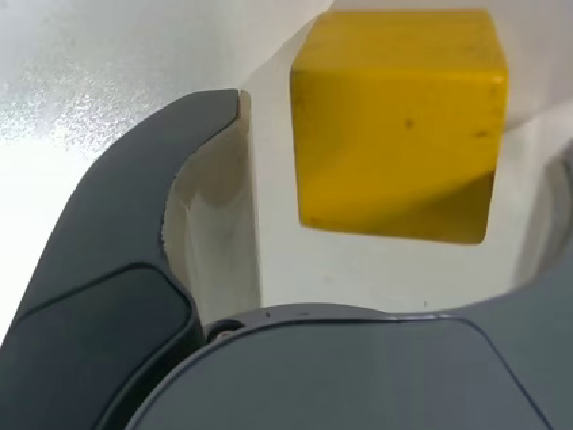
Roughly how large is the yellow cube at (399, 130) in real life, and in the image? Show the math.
Physical size ~ 5.1 cm
Edges: (399, 11), (399, 236)
Size in the image = 236 - 11 = 225 px
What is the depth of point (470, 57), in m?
0.096
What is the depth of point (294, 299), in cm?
19.1
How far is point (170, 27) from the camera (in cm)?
14.9
